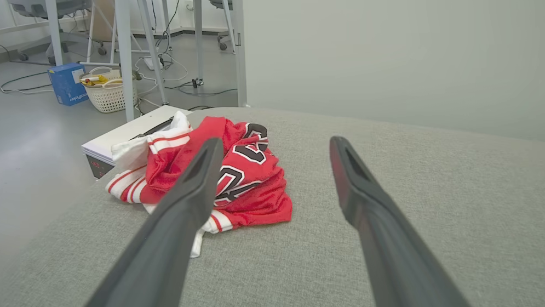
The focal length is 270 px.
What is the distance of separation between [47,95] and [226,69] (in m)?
1.16

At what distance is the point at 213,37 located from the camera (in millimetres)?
2919

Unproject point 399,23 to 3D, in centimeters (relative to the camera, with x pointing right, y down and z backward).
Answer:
(28.6, -29.2, -57.7)

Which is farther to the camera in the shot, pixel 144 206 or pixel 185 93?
pixel 185 93

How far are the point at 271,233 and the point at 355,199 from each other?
0.20m

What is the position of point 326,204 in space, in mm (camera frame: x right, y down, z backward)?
(58, 55, -298)

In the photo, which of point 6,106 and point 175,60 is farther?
point 175,60

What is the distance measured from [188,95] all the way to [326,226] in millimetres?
1434

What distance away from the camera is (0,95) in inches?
62.60

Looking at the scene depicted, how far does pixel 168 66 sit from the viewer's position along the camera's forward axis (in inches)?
78.11

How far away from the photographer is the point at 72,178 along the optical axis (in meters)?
0.92

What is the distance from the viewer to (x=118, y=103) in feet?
4.29

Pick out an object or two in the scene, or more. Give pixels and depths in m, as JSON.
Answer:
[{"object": "garment", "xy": [249, 181], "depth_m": 0.267}]

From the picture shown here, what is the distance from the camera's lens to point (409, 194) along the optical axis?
1.014 feet

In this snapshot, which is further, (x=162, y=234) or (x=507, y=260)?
(x=507, y=260)

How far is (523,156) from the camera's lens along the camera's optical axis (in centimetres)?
38.2

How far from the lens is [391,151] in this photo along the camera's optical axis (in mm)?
384
